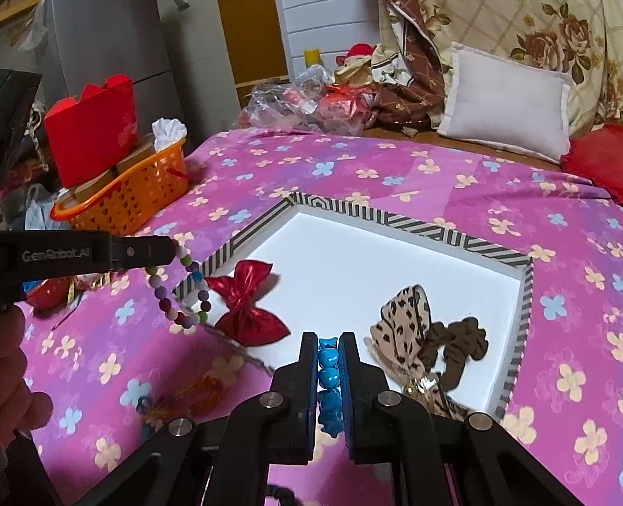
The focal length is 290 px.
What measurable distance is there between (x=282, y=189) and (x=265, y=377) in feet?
1.182

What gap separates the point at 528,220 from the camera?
356 mm

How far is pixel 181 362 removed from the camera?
0.269 meters

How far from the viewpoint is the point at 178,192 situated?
23.10 inches

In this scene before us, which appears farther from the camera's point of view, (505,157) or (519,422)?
(505,157)

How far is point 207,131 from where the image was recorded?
5.299 feet

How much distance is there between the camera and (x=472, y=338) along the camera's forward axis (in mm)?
213

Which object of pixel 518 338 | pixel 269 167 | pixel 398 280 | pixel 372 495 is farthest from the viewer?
pixel 269 167

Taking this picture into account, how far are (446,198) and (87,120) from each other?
2.033 ft

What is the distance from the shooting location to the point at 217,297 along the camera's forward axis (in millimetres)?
331

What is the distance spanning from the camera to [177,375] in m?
0.257

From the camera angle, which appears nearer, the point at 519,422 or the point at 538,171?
the point at 519,422

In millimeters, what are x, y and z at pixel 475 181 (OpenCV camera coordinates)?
(282, -128, 444)

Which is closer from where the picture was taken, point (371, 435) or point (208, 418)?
point (371, 435)

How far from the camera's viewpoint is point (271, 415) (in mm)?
67

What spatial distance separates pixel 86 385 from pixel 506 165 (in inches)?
30.97

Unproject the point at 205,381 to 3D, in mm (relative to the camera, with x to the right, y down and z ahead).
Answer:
(-101, 121, 248)

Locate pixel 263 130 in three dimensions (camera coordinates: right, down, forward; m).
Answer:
(-0.146, -0.370, 0.829)

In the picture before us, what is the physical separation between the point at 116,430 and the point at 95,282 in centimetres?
27.6

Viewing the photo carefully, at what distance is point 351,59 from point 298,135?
1.426 ft

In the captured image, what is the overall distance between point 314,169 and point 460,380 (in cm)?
46.0

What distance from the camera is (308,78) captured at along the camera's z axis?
91.0 centimetres

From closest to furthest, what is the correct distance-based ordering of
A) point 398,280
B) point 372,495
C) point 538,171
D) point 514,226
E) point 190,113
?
point 372,495 → point 398,280 → point 514,226 → point 538,171 → point 190,113
